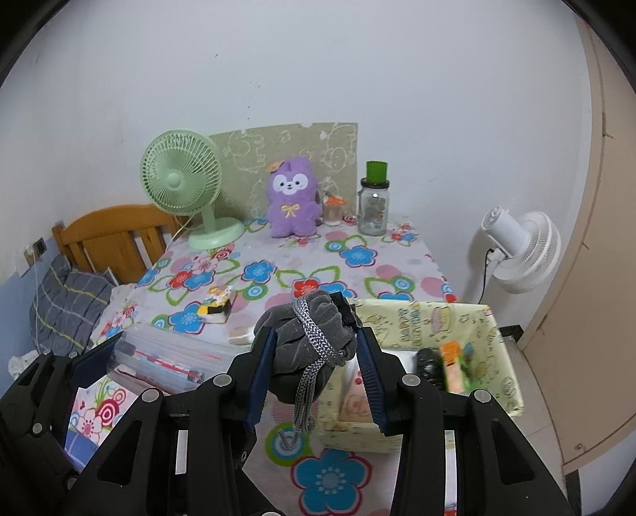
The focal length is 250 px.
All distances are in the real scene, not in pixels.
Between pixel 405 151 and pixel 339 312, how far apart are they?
0.664m

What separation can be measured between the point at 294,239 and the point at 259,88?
0.441m

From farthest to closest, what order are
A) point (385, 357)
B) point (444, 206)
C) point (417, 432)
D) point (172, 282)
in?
point (444, 206)
point (172, 282)
point (385, 357)
point (417, 432)

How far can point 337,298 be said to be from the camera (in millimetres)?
122

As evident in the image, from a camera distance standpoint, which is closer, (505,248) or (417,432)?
(417,432)

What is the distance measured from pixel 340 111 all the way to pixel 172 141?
43.0 centimetres

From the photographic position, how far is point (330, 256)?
1.772 ft

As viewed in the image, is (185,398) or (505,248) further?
(505,248)

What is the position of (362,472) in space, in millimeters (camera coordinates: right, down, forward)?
(50, 215, 193)

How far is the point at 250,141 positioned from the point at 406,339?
63.8 centimetres

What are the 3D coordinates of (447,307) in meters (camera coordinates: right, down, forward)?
(0.157, 0.042, 0.260)

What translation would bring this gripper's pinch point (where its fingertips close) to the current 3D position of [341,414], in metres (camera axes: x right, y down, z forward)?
(0.026, 0.118, 0.104)

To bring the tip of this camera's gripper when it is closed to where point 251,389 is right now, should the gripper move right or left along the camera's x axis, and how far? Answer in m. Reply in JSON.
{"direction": "left", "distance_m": 0.023}

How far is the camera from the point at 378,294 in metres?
0.430

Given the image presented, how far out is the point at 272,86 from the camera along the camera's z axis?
1.686ft

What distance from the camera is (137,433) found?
4.8 centimetres

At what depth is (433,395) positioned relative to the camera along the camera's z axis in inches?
2.61

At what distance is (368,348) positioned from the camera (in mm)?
99

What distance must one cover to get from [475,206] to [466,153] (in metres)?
0.189

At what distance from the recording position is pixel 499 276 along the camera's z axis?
0.614 meters

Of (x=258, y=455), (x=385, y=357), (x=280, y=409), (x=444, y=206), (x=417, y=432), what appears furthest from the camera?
(x=444, y=206)

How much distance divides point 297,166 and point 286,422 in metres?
0.595

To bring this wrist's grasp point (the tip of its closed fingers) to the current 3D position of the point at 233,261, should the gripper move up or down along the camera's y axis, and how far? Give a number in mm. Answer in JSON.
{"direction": "up", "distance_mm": 62}

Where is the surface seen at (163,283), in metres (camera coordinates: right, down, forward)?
(-0.354, 0.025, 0.488)

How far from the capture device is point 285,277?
488mm

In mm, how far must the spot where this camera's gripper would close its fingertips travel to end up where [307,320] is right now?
24

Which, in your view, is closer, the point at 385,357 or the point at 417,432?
the point at 417,432
